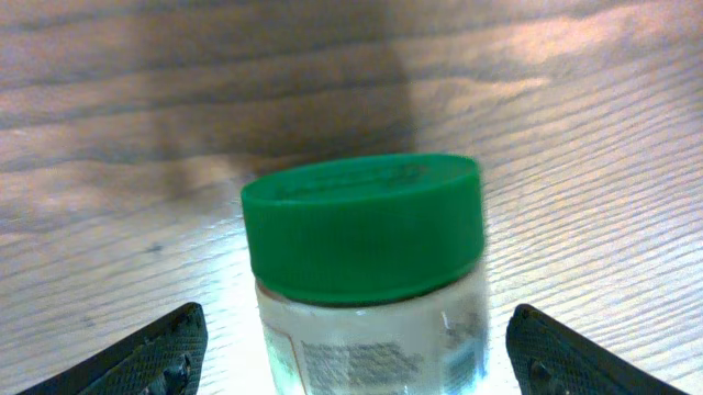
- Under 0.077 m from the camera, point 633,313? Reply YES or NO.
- NO
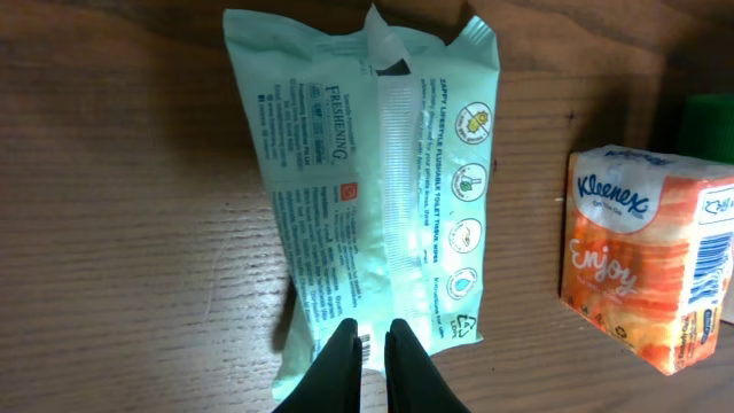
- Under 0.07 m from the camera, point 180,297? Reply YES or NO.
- NO
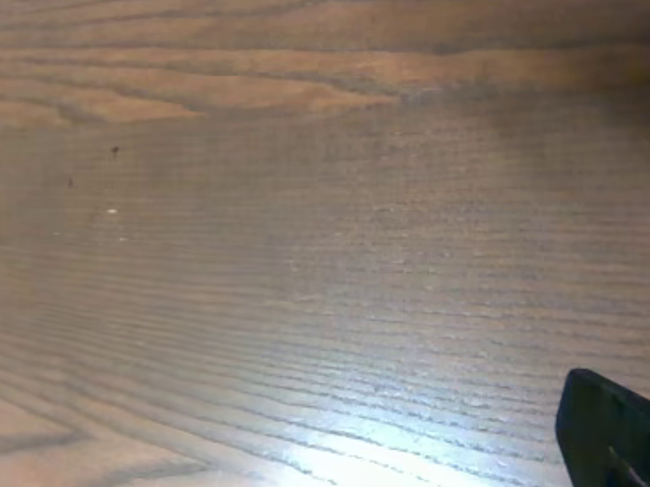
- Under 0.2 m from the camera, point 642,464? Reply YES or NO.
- YES
